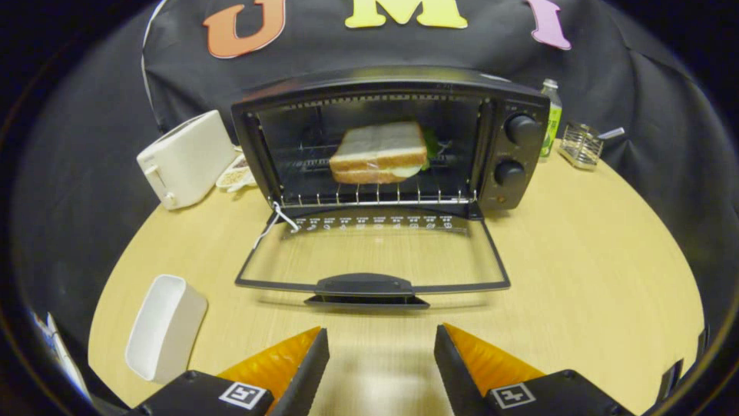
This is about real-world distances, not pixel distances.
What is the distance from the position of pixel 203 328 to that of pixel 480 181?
361 mm

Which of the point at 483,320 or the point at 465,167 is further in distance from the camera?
the point at 465,167

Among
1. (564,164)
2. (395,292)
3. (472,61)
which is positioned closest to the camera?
(395,292)

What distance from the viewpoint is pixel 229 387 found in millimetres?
57

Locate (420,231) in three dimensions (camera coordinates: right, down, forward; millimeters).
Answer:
(58, 30, 281)

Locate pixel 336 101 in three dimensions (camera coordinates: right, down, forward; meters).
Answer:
(-0.031, -0.114, 0.212)

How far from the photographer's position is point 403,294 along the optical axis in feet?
0.605

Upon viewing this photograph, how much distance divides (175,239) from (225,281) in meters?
0.181

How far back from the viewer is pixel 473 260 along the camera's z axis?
0.238 metres

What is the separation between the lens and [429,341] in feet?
0.595

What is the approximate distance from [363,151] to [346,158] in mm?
20

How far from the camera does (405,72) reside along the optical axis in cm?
24.6

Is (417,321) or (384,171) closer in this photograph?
(417,321)

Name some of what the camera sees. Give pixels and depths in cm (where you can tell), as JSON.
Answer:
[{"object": "sandwich", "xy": [379, 151], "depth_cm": 25.9}, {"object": "door", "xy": [379, 254], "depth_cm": 26.3}, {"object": "toaster oven", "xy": [508, 101], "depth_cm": 18.9}, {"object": "white dish", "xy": [164, 326]}, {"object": "bench", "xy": [577, 276], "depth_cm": 20.4}]

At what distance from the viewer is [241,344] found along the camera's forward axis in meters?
0.189

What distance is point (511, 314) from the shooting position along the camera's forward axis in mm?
187

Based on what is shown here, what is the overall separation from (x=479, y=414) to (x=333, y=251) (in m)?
0.235

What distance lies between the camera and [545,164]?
1.300 feet
